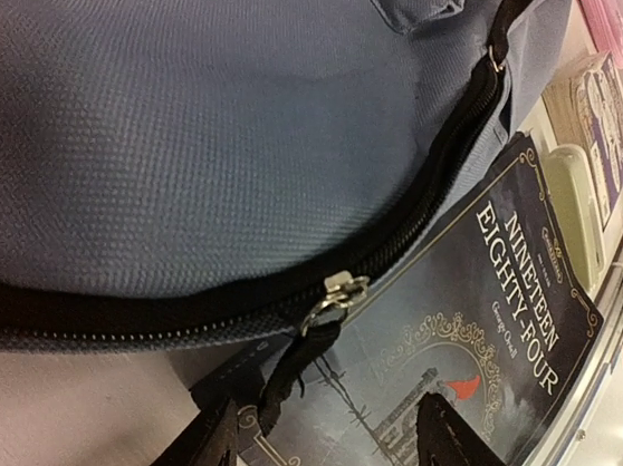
If the goal is to move the gripper toward the black zipper located at (26, 319), is the correct sideways direction left or right? Answer in JSON. Answer: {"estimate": "left"}
Could you check if the black zipper located at (26, 319) is to the left or right of the thick book located at (485, 321) in this image? Answer in JSON. Answer: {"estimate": "left"}
moving the gripper 26 millimetres forward: do the fingertips end up past the thick book located at (485, 321)? Answer in JSON. Answer: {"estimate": false}
to bring the thick book located at (485, 321) to the black zipper located at (26, 319), closer to camera or farther from camera? Answer in JSON. Answer: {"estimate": "closer"}
Quick one: down or up in the image to get the gripper clear of the black zipper located at (26, 319)? Answer in JSON. Answer: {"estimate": "down"}
